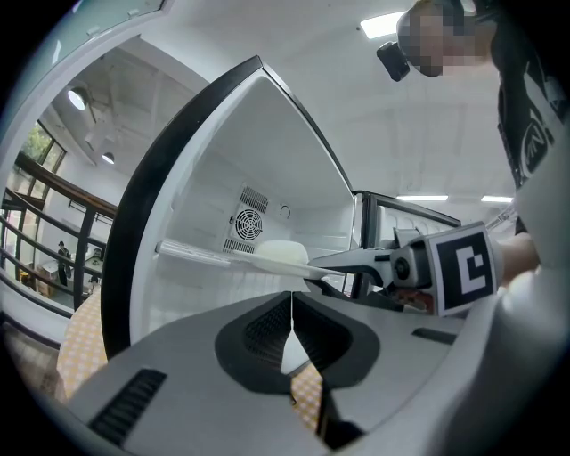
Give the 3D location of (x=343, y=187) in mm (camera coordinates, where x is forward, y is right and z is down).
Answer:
(326, 146, -104)

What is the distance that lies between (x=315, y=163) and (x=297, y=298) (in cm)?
26.3

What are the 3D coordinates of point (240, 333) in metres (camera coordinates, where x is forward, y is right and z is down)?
(0.053, -0.022, 0.051)

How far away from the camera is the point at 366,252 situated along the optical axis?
0.484ft

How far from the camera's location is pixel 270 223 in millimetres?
404

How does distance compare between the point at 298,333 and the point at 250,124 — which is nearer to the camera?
the point at 298,333

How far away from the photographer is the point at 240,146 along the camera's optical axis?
9.82 inches

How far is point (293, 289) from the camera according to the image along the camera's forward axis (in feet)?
1.291

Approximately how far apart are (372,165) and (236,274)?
3.632m

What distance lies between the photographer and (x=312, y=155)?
0.249 metres

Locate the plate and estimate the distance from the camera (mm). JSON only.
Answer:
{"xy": [283, 249], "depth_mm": 174}

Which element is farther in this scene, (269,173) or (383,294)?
(269,173)

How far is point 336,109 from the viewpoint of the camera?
1818 millimetres

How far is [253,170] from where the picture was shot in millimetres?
329

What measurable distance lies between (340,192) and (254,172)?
238 mm

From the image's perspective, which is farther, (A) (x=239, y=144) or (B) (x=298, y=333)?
(A) (x=239, y=144)

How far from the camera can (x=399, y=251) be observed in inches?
3.56

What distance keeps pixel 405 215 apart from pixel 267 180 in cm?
41.7
